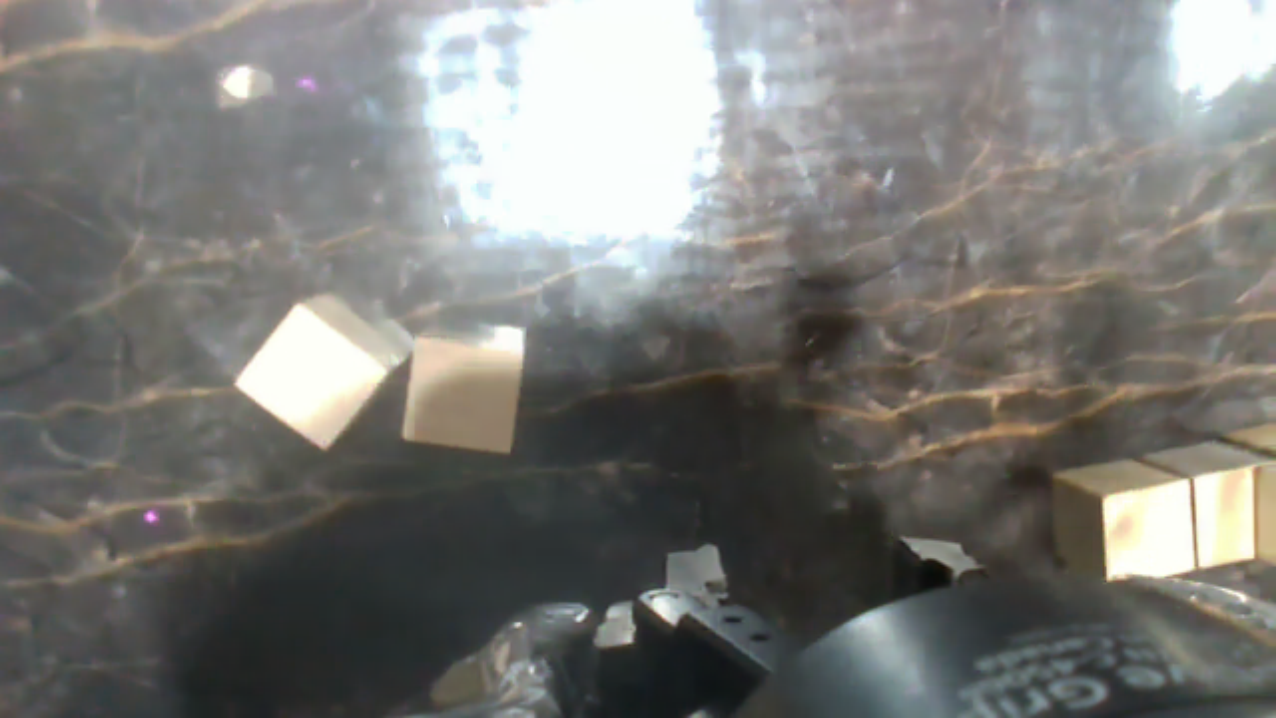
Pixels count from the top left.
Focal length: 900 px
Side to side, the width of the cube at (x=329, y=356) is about 1.2 in.
